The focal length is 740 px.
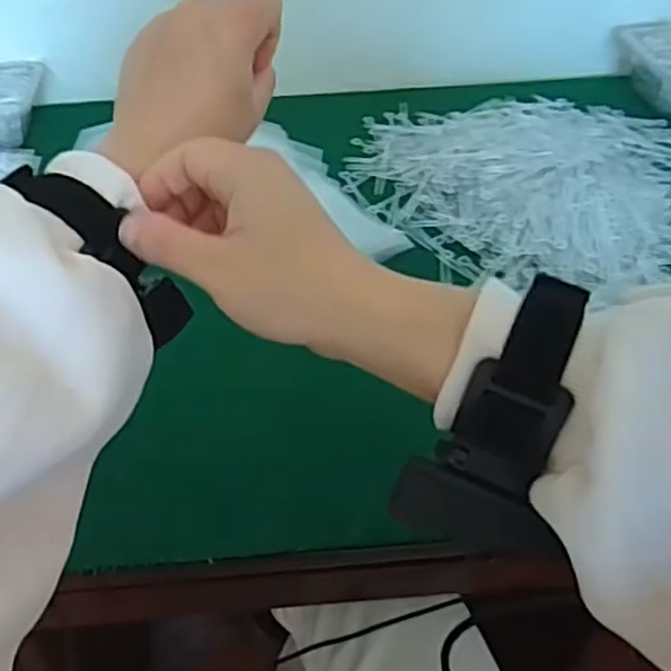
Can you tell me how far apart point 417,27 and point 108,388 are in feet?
2.775

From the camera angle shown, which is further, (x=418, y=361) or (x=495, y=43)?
(x=495, y=43)

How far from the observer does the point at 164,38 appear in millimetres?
365

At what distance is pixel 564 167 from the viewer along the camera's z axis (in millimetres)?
726

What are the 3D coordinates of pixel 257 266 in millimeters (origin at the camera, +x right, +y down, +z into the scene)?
(-31, -26, 284)

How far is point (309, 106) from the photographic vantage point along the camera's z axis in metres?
0.879

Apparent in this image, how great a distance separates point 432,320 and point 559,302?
4.6cm

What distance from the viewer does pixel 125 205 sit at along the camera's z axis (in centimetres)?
31.6

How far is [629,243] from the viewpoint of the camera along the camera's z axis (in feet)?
2.139

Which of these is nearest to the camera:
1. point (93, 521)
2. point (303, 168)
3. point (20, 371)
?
point (20, 371)

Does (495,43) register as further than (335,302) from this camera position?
Yes

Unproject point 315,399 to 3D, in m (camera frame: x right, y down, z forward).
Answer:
(-0.018, 0.046, 0.531)

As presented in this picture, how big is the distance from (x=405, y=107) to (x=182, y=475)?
0.521 m

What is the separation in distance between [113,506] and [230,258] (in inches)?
11.35

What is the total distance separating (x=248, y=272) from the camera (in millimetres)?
287

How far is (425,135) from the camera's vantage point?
0.791m

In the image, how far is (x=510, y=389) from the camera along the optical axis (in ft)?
0.881

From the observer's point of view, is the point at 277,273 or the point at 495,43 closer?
the point at 277,273

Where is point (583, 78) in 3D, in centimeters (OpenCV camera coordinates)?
(29.0, -30.6, 94.0)

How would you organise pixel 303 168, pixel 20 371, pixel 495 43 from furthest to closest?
pixel 495 43 > pixel 303 168 > pixel 20 371

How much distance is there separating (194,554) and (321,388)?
14.9 cm

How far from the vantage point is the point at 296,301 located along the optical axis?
284mm

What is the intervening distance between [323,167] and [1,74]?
0.367 m
